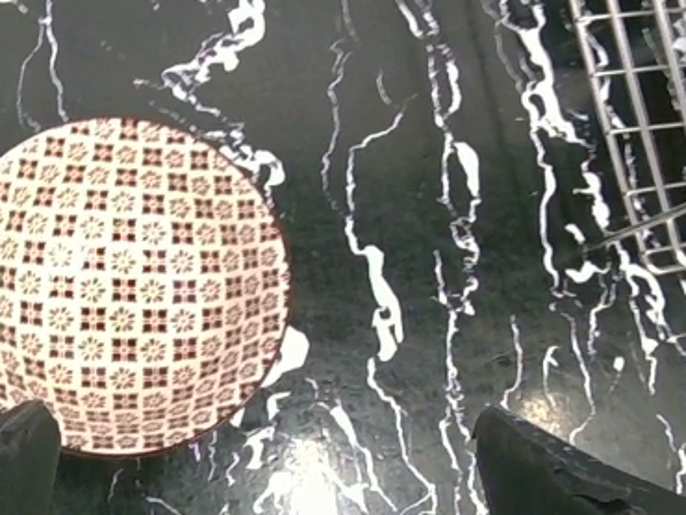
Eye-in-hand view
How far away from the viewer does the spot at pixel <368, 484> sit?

31 cm

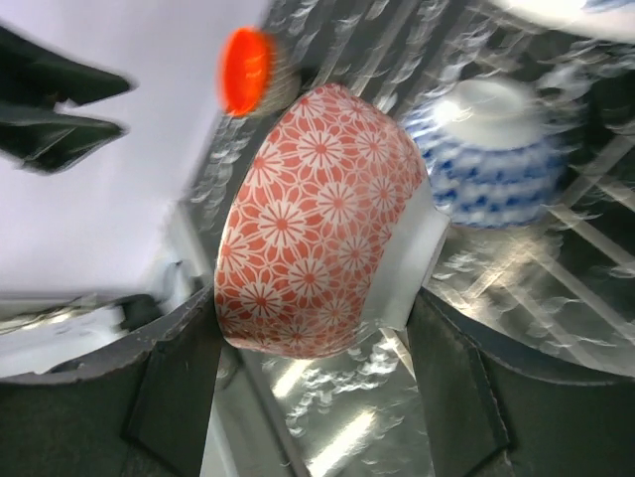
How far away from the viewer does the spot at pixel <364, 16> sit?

45 cm

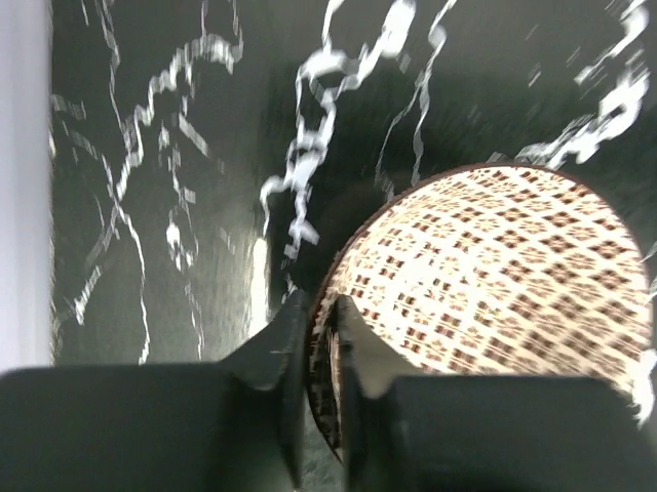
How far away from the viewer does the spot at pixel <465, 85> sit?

17 cm

